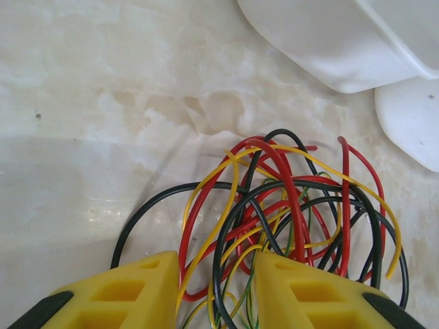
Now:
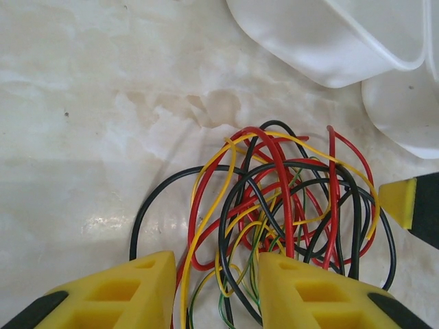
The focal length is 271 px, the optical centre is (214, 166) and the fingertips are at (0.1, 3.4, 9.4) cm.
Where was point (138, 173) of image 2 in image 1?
[122, 186]
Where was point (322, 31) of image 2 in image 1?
[343, 31]
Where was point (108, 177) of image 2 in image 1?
[87, 190]
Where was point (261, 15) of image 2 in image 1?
[274, 8]
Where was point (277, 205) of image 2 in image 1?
[280, 226]
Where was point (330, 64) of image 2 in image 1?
[346, 67]
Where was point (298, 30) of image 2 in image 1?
[315, 29]
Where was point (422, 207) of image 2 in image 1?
out of view
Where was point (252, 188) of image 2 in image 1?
[254, 208]
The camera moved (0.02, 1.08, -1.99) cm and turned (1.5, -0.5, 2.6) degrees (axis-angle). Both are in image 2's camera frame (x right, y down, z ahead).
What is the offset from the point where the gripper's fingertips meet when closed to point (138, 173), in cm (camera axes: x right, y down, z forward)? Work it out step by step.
Same point in image 1: (122, 186)
Lens distortion: small
Corrected for the turn = (122, 186) rotated by (-1.5, 0.5, -2.6) degrees = (126, 197)
Shift in y = 197 - 173 = 24 px
Pixels from centre = 197 - 166 = 31 px
Depth = (focal length * move down - pixels from centre * move ahead) / shift = (271 * 1.08 - 31 * (-1.99)) / 24 = (292.68 - (-61.69)) / 24 = 354.37 / 24 = 14.8 cm
Right of the camera = (x - centre x) * depth / focal length = (138 - 214) * 14.8 / 271 = -4.2 cm
Down from the camera = (y - centre y) * depth / focal length = (173 - 166) * 14.8 / 271 = 0.4 cm
Offset = (right, down, depth) - fingertips = (-4.2, 0.4, 14.8) - (0.1, 3.4, 9.4) = (-4.3, -3.0, 5.4) cm
Would closing now pinch that exact spot? no
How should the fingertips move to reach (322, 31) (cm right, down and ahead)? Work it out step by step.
Same point in image 1: (343, 31)
Lens distortion: small
Corrected for the turn = (343, 31) rotated by (-1.5, 0.5, -2.6) degrees = (338, 34)
Shift in x = 338 - 322 = 16 px
Pixels from centre = 338 - 214 = 124 px
Depth = (focal length * move right - pixels from centre * move ahead) / shift = (271 * 0.02 - 124 * (-1.99)) / 16 = (5.42 - (-246.76)) / 16 = 252.18 / 16 = 15.8 cm
Right of the camera ~ 6.4 cm
Down from the camera ~ -8.0 cm
Offset = (right, down, depth) - fingertips = (6.4, -8.0, 15.8) - (0.1, 3.4, 9.4) = (6.3, -11.4, 6.4) cm
Would closing now pinch that exact spot? no
